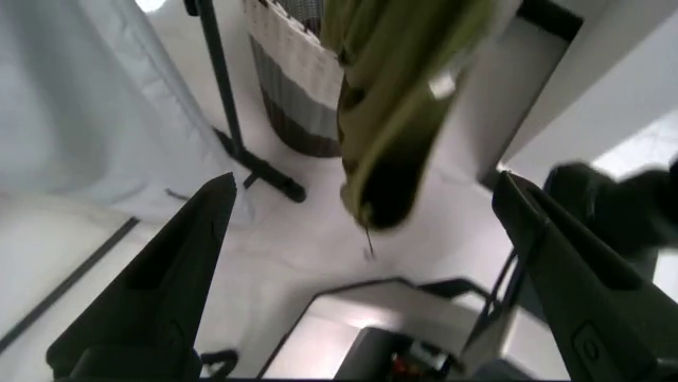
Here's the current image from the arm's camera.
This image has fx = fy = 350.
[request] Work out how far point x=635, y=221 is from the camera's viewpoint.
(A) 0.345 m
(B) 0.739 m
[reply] (A) 0.345 m
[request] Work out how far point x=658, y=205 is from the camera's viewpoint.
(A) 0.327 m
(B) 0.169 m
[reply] (A) 0.327 m
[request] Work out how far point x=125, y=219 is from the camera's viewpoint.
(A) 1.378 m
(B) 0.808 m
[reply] (B) 0.808 m
